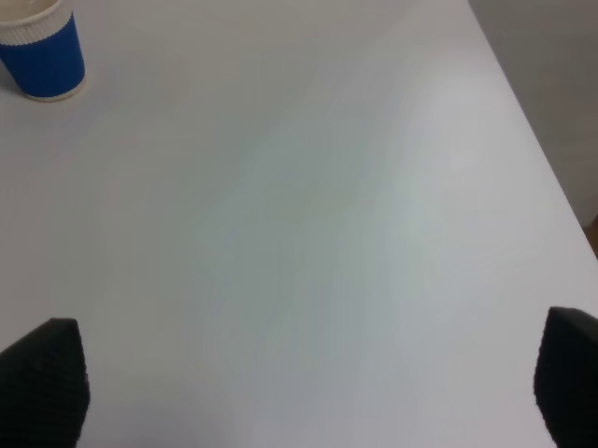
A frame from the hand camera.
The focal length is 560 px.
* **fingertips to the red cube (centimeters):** Not visible.
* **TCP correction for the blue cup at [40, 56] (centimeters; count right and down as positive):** -21.3, -2.6
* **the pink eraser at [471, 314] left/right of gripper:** Not in frame.
